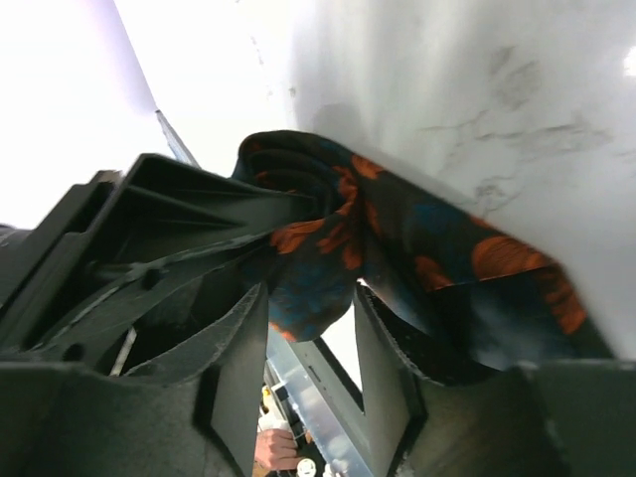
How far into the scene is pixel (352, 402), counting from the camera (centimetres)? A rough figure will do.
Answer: 36 centimetres
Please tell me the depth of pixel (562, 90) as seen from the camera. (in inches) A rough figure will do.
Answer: 3 inches
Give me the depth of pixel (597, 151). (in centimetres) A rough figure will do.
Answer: 7 centimetres
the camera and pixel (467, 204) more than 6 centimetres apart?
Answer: yes
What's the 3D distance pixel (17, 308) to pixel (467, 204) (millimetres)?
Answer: 133 millimetres
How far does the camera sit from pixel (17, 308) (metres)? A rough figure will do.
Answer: 0.11 metres
